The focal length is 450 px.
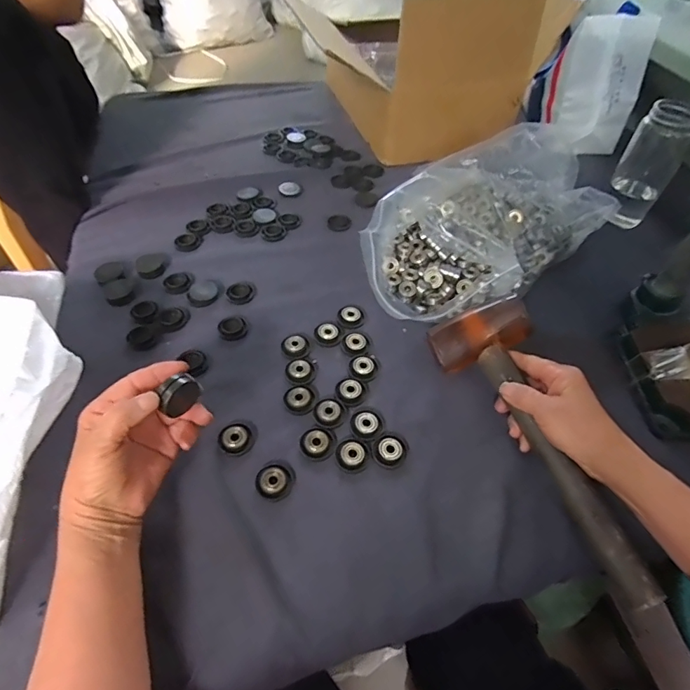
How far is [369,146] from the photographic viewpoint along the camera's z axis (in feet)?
2.68

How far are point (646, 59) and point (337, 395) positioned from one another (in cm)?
72.6

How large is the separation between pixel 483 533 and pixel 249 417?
0.24 meters

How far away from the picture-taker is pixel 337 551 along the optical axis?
1.228 feet

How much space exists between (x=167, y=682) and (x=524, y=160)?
76.5 cm

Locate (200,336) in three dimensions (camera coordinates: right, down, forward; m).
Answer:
(-0.164, -0.009, 0.516)

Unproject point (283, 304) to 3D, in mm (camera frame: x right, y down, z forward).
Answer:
(-74, -49, 551)

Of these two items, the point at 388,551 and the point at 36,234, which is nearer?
the point at 388,551

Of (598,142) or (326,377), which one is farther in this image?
(598,142)

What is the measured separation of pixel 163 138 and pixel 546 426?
79.9cm

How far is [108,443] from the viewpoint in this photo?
0.32 metres

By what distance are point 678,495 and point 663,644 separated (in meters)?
0.43

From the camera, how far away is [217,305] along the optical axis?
0.55 m

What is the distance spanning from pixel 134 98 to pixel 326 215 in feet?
1.63

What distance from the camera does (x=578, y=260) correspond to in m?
0.69

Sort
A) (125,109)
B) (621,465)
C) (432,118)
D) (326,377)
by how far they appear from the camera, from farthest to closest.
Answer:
(125,109) → (432,118) → (326,377) → (621,465)

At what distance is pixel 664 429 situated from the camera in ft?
1.51

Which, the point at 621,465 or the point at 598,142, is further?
the point at 598,142

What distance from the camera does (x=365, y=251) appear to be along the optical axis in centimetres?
54.0

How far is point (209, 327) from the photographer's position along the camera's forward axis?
20.69 inches

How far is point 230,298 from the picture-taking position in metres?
0.56

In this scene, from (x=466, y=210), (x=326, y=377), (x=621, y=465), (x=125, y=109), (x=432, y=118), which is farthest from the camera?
(x=125, y=109)

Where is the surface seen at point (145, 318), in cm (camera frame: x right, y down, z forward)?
(-23.1, -3.1, 52.7)
